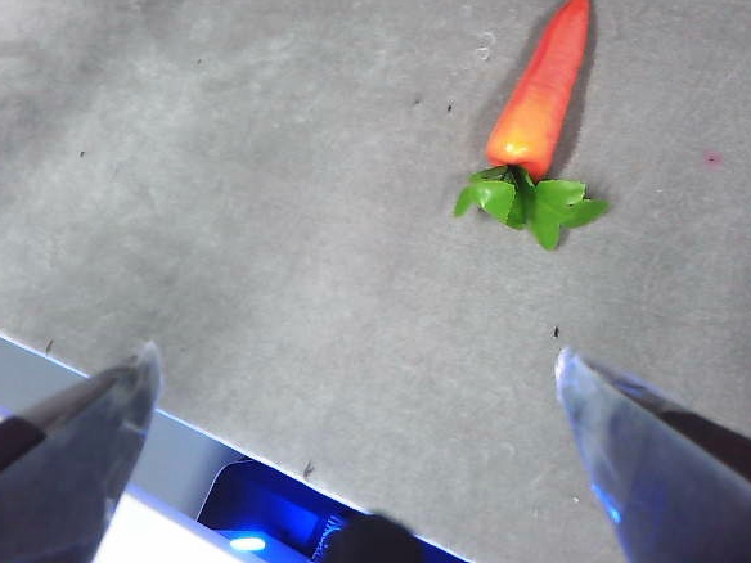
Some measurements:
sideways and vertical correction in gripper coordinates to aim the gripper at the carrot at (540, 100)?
It's 4.1 inches right and 1.3 inches up in the gripper's frame.
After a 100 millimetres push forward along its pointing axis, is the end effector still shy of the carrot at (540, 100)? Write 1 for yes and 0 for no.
1
